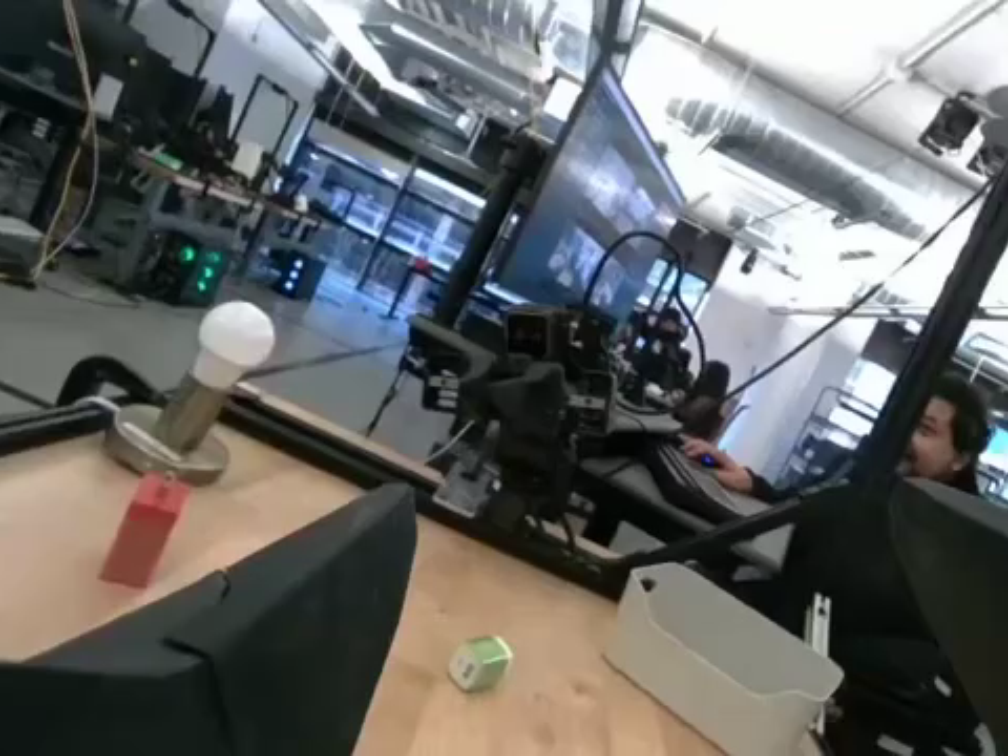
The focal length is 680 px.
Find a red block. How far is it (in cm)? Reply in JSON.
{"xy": [160, 492], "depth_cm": 41.8}
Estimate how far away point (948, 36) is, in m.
2.983
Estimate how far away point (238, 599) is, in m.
0.068
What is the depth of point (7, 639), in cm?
32.6
